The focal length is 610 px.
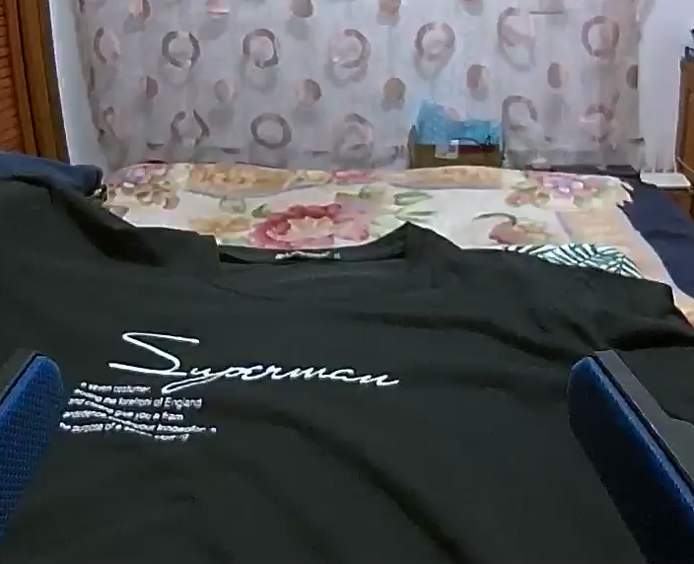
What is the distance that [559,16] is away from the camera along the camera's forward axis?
1.95 metres

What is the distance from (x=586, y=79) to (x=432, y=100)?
0.58 m

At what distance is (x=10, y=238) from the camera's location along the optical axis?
0.53 meters

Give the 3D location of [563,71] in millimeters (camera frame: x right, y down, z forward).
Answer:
(784, -727, 2028)

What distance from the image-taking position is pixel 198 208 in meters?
1.46

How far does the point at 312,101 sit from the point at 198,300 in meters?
1.84

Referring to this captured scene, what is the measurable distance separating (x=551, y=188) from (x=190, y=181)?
0.94m

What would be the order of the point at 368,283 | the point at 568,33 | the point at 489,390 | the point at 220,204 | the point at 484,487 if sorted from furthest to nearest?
the point at 568,33, the point at 220,204, the point at 368,283, the point at 489,390, the point at 484,487

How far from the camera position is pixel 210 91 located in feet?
7.47

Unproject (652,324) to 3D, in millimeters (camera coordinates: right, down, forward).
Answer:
(281, 48, 524)

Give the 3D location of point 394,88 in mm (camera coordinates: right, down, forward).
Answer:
(178, -700, 2179)

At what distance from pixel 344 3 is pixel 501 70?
617 mm

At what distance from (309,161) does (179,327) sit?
1906 millimetres

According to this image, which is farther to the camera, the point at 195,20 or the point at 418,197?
the point at 195,20

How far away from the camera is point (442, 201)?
1.46 m

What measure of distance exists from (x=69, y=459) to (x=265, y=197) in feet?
3.93

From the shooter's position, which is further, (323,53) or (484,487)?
(323,53)

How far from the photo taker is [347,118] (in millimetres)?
2255

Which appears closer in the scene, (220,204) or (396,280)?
(396,280)

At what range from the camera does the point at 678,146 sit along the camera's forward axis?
208.5 centimetres

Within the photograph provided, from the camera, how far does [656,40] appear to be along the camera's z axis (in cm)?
193.6

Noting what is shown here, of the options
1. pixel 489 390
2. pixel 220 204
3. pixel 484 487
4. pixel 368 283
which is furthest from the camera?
pixel 220 204

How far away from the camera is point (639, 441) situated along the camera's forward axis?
9.2 cm
